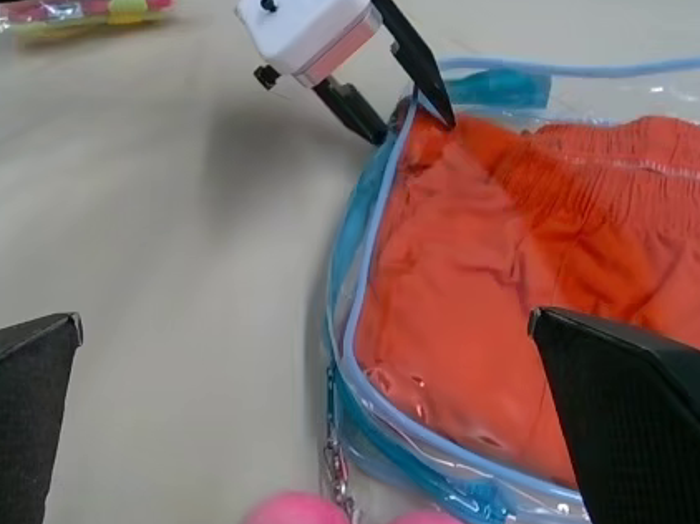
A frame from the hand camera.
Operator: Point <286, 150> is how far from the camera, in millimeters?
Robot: The depth is 356 millimeters.
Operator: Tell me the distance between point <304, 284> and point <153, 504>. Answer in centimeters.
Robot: Estimated: 11.2 centimeters.
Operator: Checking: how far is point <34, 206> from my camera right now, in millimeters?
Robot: Approximately 318 millimeters.
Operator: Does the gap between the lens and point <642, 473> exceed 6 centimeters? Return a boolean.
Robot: True
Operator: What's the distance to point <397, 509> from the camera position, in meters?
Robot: I'd estimate 0.218 meters.
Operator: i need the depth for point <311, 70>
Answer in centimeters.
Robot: I'd say 27.0 centimeters.
